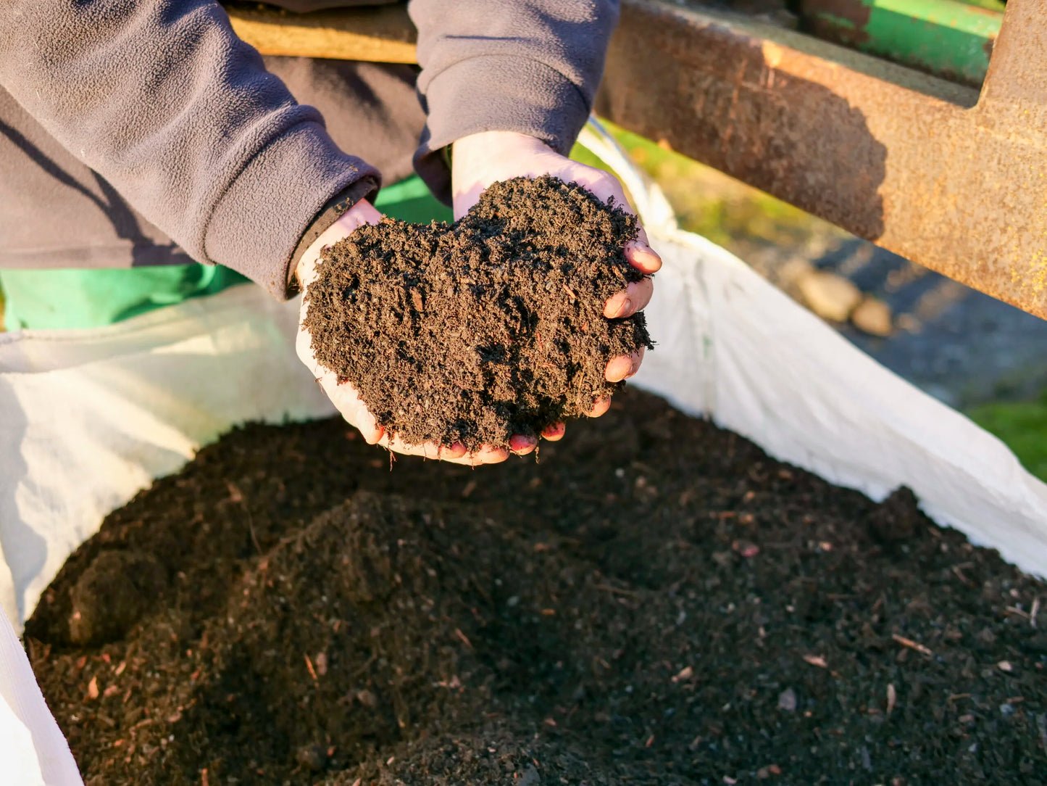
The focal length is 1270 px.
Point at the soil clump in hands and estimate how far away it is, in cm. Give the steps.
Location: (480, 313)
Edges: (314, 354), (641, 272)
Span in the image = sqrt((641 - 314)**2 + (354 - 272)**2) = 337 px
True span ~ 16.7 cm
Distance = focal length * true span / span in the image = 1270 * 16.7 / 337 = 62.9 cm
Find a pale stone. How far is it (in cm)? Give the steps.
Location: (829, 294)
Edges: (799, 280), (854, 307)
Span in the image = sqrt((854 - 799)**2 + (307 - 280)**2) = 61 px
True span ~ 6.4 cm
Distance = focal length * true span / span in the image = 1270 * 6.4 / 61 = 133.2 cm
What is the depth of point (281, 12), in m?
0.780
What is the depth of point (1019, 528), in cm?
77.8
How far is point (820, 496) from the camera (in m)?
0.873
